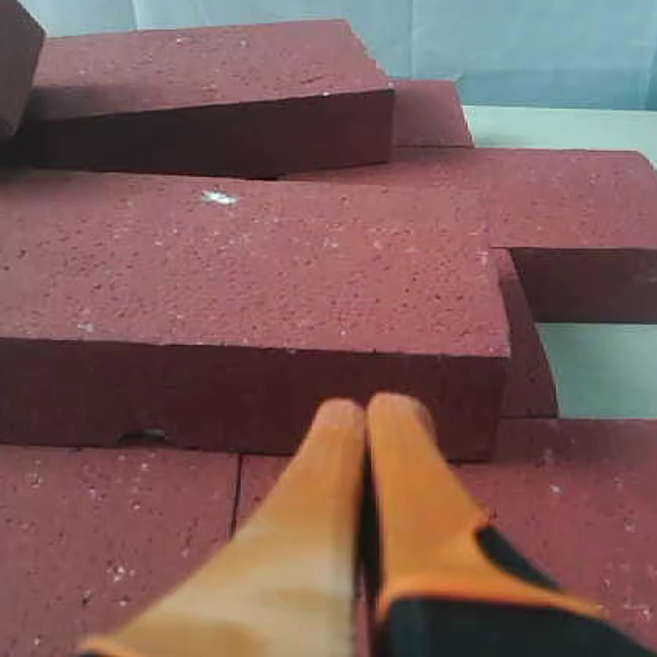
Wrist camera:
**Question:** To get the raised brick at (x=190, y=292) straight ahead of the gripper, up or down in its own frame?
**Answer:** It's down in the gripper's frame.

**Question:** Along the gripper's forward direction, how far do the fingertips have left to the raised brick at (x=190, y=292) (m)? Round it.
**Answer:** 0.15 metres in the pointing direction.

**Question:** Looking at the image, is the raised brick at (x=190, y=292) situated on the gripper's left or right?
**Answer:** Going by the photo, left.

